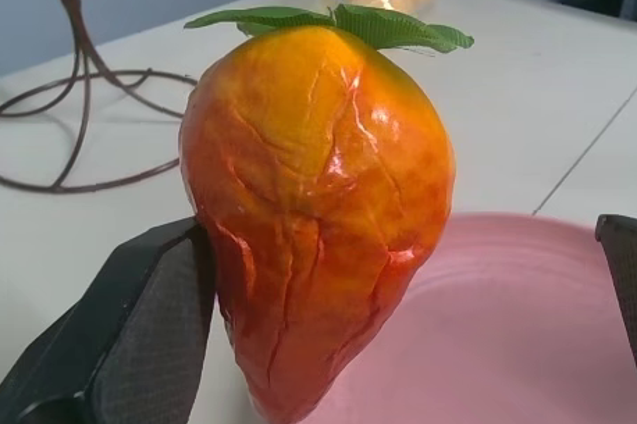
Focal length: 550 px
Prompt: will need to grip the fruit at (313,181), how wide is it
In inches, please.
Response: 1.6 inches

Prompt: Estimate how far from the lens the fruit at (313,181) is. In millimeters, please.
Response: 80 millimeters

